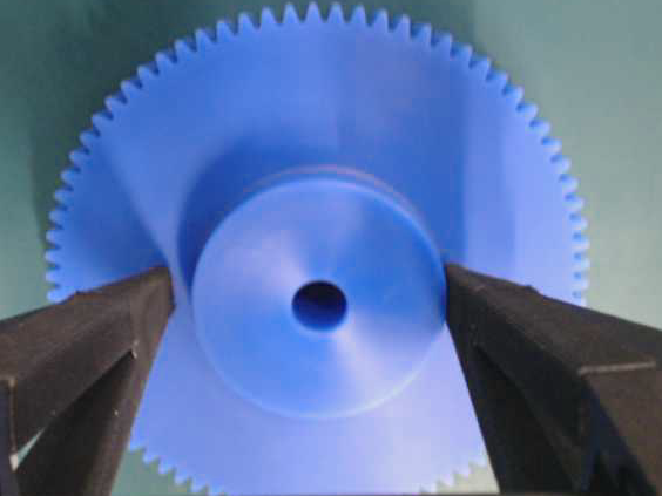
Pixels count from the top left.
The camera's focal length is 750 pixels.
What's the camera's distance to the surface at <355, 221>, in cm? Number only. 15.3
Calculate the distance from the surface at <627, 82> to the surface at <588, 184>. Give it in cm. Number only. 2.6
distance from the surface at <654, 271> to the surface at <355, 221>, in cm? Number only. 8.8
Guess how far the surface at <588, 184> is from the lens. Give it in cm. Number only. 18.4
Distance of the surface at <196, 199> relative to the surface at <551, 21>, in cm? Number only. 9.1
